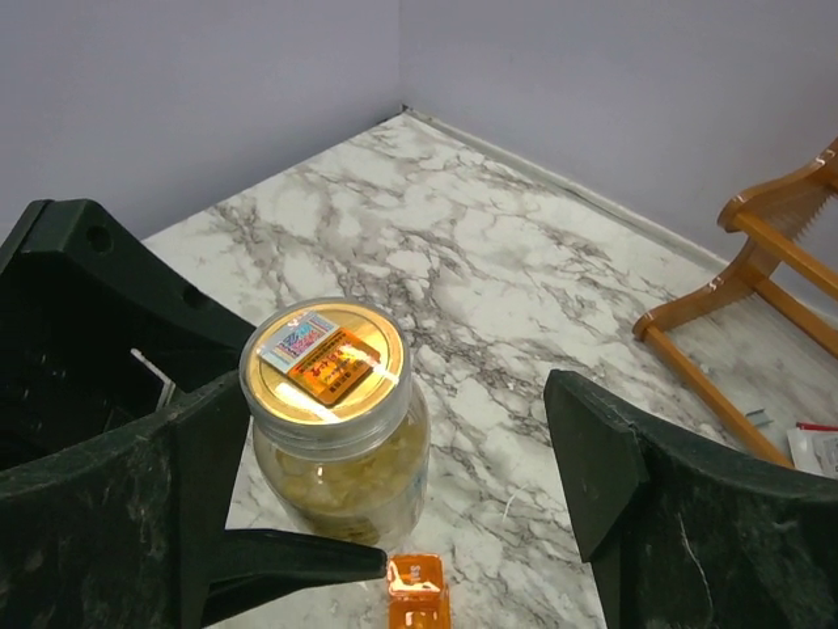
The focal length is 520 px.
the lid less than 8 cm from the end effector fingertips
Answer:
Yes.
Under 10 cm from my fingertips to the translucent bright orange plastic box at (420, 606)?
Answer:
No.
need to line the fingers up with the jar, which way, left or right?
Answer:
left
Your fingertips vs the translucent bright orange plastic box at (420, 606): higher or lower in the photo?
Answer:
Higher.
